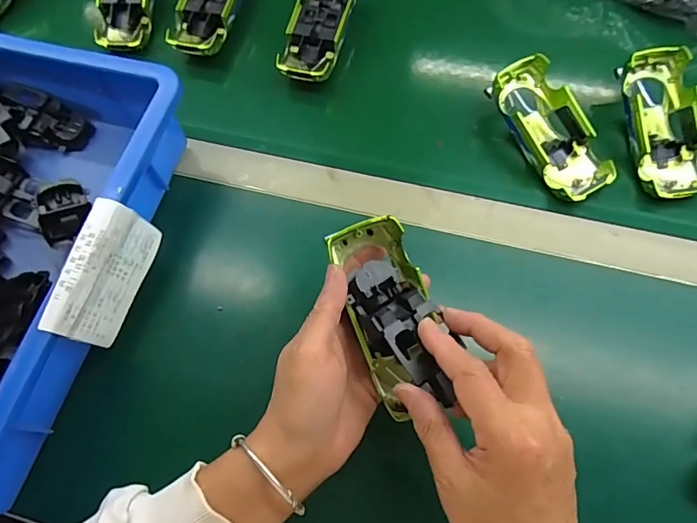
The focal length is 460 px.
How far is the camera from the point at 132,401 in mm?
377

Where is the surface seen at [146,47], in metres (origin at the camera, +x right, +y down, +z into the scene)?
(-0.219, -0.230, 0.508)

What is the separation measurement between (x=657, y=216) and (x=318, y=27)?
1.192 ft

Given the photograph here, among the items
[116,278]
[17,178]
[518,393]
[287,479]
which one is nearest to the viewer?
[518,393]

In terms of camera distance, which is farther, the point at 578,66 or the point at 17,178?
the point at 578,66

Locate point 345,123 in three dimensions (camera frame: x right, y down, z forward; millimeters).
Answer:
(-4, -146, 501)

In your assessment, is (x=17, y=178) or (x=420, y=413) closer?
(x=420, y=413)

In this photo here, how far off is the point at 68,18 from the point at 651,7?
673 millimetres

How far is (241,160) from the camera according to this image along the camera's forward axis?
1.412 ft

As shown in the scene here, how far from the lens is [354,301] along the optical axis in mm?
294

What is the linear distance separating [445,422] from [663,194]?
301mm

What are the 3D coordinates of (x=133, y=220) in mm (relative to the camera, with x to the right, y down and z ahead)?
(-164, -30, 351)

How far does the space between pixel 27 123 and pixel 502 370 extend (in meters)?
0.46

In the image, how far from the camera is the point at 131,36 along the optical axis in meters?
0.51

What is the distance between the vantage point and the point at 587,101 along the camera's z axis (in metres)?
0.47

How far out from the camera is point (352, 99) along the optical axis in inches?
20.14

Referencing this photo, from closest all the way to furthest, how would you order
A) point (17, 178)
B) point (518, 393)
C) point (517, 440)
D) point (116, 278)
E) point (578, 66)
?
point (517, 440) < point (518, 393) < point (116, 278) < point (17, 178) < point (578, 66)

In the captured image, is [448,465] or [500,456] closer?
[500,456]

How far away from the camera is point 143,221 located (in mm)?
362

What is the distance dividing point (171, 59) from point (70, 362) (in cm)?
34.0

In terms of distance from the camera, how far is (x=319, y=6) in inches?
19.22

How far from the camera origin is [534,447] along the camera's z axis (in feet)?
0.70
